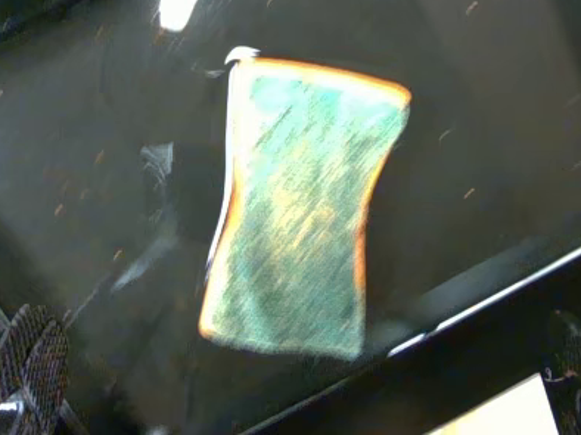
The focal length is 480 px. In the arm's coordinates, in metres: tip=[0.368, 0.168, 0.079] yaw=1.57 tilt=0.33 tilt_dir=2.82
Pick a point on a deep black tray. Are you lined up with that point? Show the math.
Deep black tray: at (572, 193)
Going straight down, the gripper lands at: (275, 226)
Gap right in the image: about 0.121 m
Gap up in the image: about 0.012 m
Image right, in the arm's axes = (cos(yaw), sin(yaw)) = (cos(1.57), sin(1.57)) = (0.001, 1.000)
Image up, in the arm's axes = (-sin(yaw), cos(yaw)) = (-1.000, 0.001)
Move = gap right * image right + gap up * image up = 0.121 * (0.001, 1.000) + 0.012 * (-1.000, 0.001) = (-0.012, 0.121) m
New position = tip + move = (0.368, 0.168) + (-0.012, 0.121) = (0.356, 0.289) m
Length of the move = sqrt((-0.012)^2 + 0.121^2) = 0.122 m
Lined up (within 0.02 m)? 0.122 >= 0.02, so no
